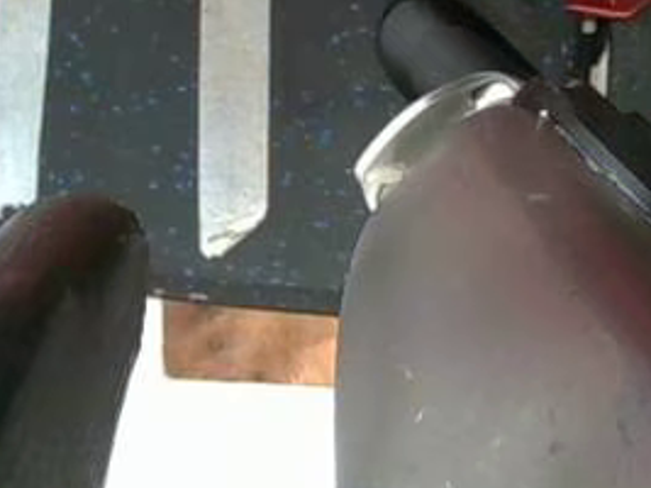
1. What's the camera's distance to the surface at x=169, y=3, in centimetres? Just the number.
61.3
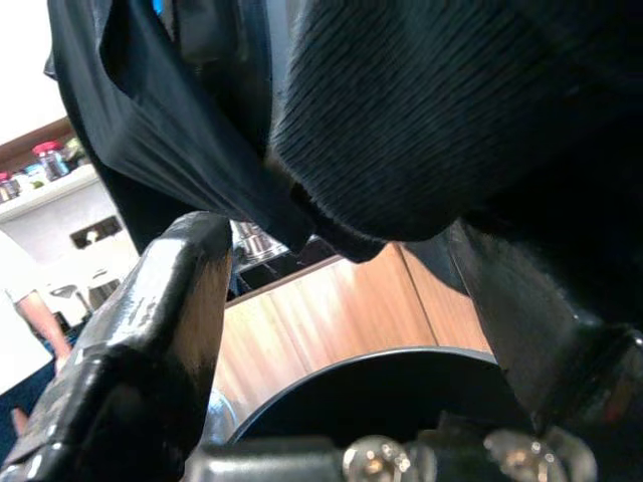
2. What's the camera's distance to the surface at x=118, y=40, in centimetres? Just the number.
30.0
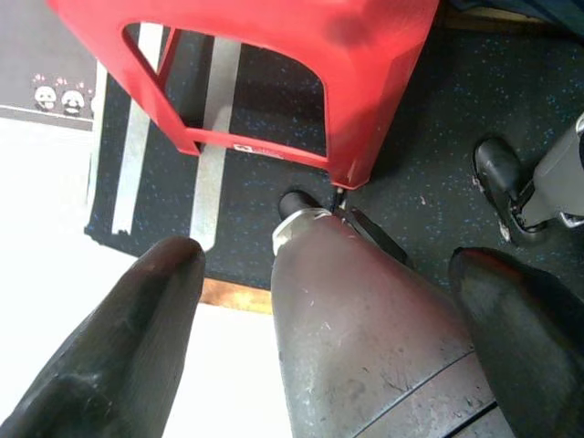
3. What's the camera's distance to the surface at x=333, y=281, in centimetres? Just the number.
14.7
